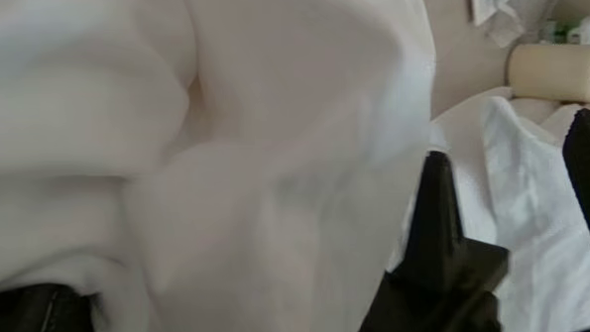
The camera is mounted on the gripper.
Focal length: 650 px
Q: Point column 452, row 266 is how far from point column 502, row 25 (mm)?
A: Around 674 millimeters.
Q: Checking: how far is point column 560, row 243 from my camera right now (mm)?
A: Around 788 millimeters.
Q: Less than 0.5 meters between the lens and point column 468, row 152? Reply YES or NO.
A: NO.
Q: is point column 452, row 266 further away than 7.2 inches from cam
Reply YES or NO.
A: YES.
